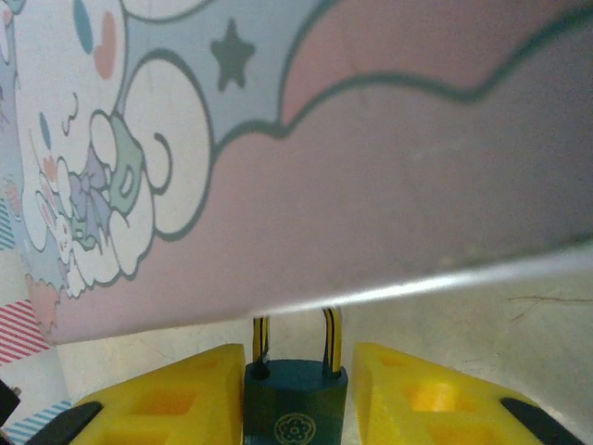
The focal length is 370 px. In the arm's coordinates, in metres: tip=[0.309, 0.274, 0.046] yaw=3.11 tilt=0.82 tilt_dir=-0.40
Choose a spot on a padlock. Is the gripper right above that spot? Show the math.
Padlock: at (293, 398)
Spot straight below the gripper: (298, 361)
Gap right in the picture ≈ 0.007 m
Gap up in the picture ≈ -0.001 m
Picture right, in the arm's axes = (cos(yaw), sin(yaw)) = (cos(3.11), sin(3.11)) = (-1.000, 0.032)
Picture up, in the arm's axes = (-sin(yaw), cos(yaw)) = (-0.032, -1.000)
Move = gap right · picture right + gap up · picture up = 0.007 · (-1.000, 0.032) + (-0.001) · (-0.032, -1.000) = (-0.007, 0.001) m
Target = tip + move = (0.309, 0.274) + (-0.007, 0.001) = (0.302, 0.275) m
Length of the move = √((-0.007)² + 0.001²) = 0.007 m
Lined up (within 0.02 m)? 0.007 < 0.02, so yes
